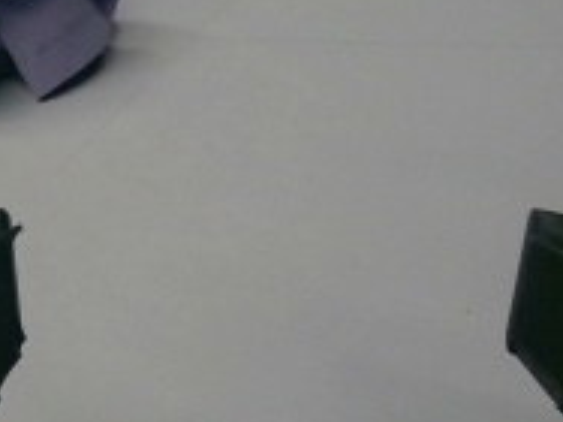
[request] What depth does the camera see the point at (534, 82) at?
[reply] ~28.5 cm.
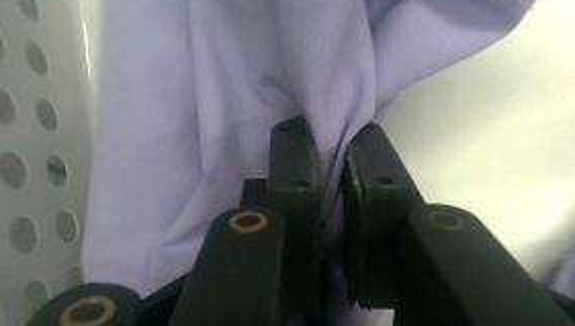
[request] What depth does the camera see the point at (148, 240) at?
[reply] ~13.1 cm.
